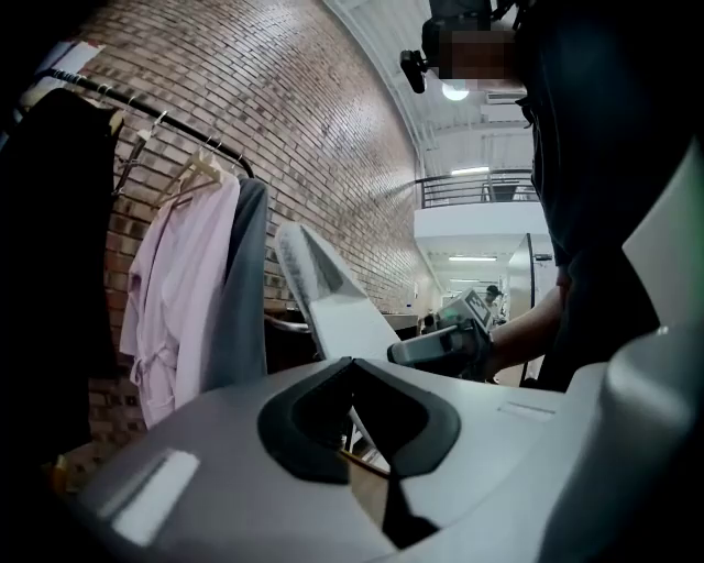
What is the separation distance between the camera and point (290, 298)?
86.0 cm

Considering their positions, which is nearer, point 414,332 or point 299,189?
point 299,189

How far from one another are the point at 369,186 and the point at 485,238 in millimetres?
2471

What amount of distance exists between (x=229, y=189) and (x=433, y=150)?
17.964 feet

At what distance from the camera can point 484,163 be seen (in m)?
3.307

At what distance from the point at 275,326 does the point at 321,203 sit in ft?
2.891

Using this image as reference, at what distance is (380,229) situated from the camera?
1774mm

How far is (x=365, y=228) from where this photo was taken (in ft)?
4.951

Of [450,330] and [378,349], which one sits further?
[450,330]

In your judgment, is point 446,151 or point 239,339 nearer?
point 239,339

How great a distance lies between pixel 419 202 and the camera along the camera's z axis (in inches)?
129.21

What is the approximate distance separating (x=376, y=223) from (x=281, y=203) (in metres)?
1.137

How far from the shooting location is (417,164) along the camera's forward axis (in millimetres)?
3530

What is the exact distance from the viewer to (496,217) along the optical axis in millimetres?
2244

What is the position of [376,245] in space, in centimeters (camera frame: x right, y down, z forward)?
(26.8, -36.3, 170.4)

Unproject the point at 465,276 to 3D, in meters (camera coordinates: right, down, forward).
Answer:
(3.606, -0.119, 4.618)

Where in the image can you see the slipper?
(329, 296)

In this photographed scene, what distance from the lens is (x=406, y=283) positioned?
8.948ft
